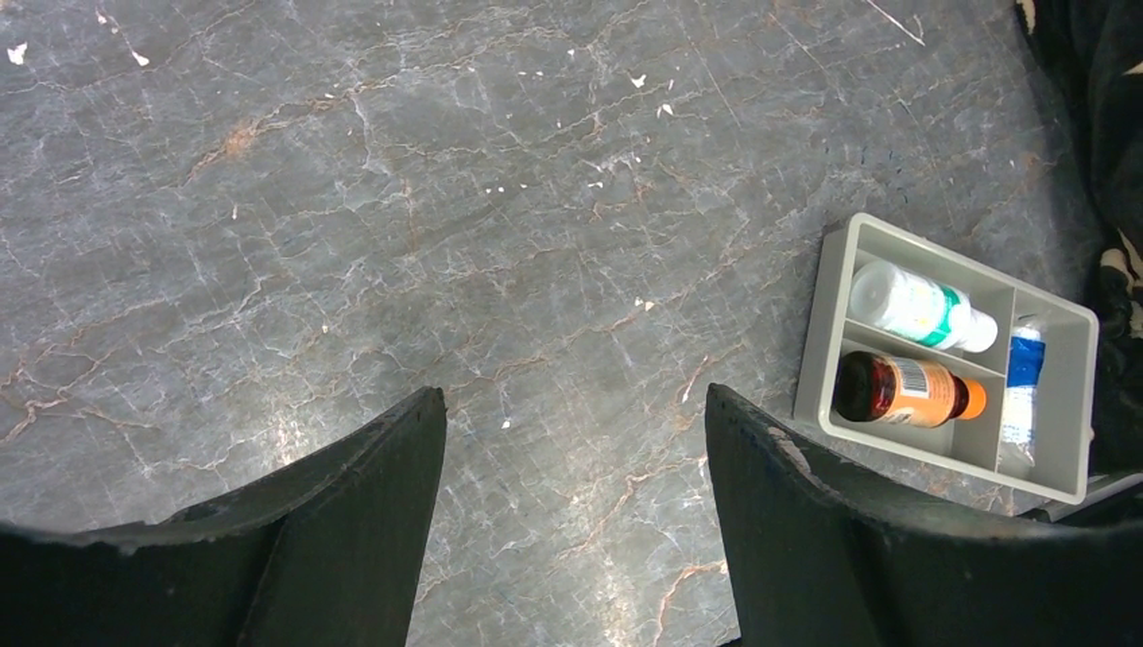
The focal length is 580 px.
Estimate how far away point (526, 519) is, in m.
0.319
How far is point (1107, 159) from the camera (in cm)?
46.1
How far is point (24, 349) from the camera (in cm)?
25.7
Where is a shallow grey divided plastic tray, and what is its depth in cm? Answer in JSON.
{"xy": [959, 445], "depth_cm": 41.3}
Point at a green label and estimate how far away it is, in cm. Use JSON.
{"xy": [942, 330], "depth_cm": 37.2}
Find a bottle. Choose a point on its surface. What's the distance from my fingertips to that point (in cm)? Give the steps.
Where the fingertips would meet: at (573, 398), depth: about 14.9 cm
Bottle: at (894, 390), depth: about 35.0 cm
Ahead = object depth - fingertip depth = 35.0 - 14.9 = 20.1 cm
Right of the fingertips: about 19.2 cm
Down from the fingertips: about 2.1 cm
Distance = sqrt(ahead^2 + right^2 + down^2) = sqrt(20.1^2 + 19.2^2 + 2.1^2) = 27.9 cm
